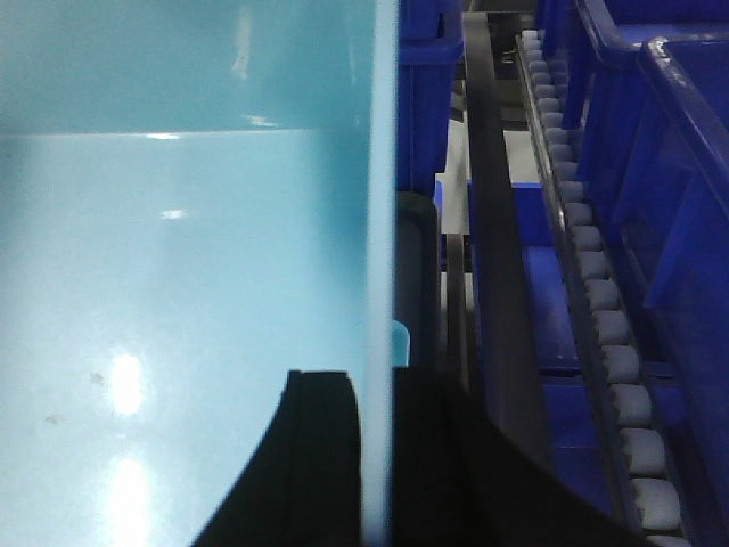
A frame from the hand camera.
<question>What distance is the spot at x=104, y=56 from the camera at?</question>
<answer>around 218 millimeters</answer>
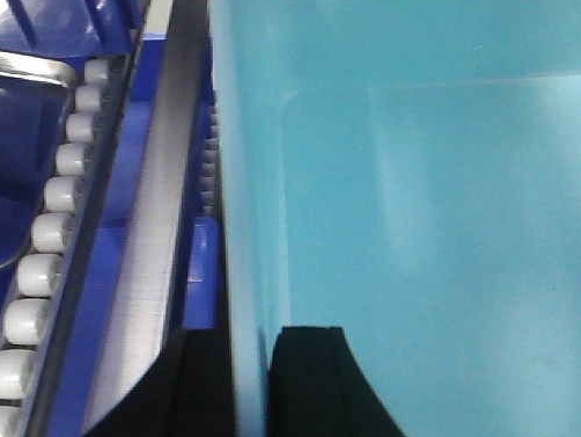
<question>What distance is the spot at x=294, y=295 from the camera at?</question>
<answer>around 206 millimeters</answer>
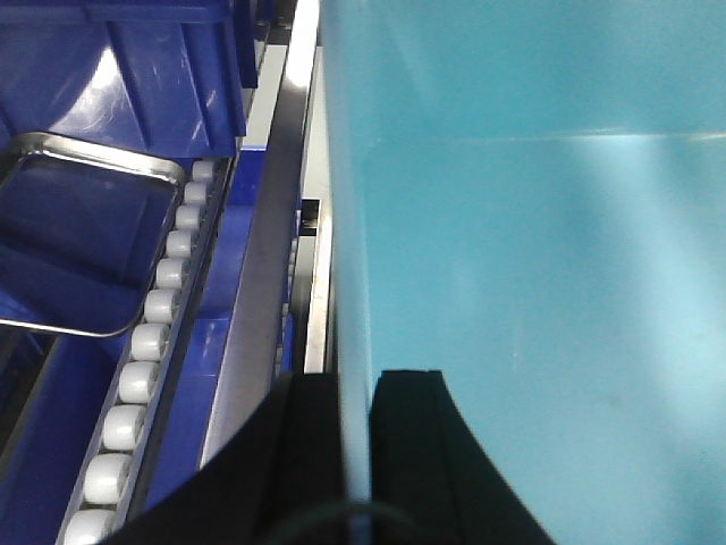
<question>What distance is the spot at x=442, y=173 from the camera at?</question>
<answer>around 243 millimeters</answer>
